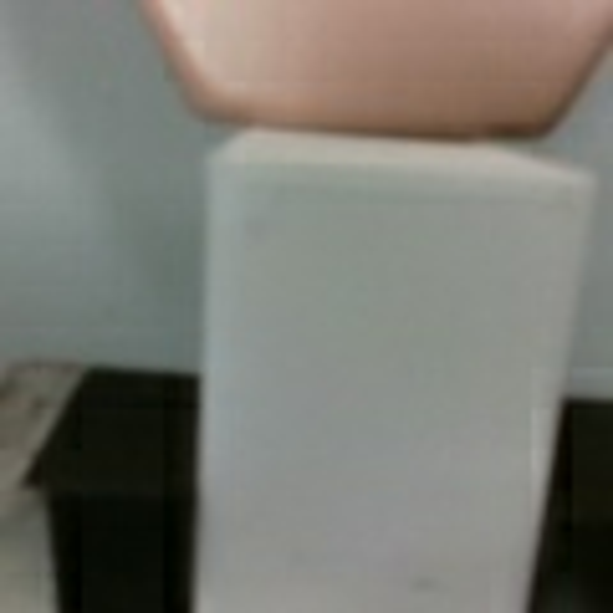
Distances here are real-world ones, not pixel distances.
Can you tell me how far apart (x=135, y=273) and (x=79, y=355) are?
0.69 inches

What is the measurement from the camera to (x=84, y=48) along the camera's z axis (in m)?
0.12

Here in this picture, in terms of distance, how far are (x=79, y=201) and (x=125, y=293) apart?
0.053ft

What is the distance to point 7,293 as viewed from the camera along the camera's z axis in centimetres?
12.8

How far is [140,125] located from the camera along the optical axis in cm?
12.1

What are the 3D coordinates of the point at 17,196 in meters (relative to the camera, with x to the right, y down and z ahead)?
(-0.050, -0.021, 0.124)

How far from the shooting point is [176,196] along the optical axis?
12.5 cm

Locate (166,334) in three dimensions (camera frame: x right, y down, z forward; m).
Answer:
(-0.028, 0.001, 0.131)

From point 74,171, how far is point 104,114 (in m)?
0.01

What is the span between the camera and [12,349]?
0.430 ft

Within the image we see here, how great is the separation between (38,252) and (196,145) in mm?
31

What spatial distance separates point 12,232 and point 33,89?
0.02 meters

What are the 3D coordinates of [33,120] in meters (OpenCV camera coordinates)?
(-0.046, -0.032, 0.121)

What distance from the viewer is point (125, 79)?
0.392 ft

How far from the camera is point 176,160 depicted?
0.12 metres

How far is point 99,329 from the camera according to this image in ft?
0.43

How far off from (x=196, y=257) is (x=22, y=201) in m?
0.03

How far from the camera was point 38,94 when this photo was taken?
0.12m
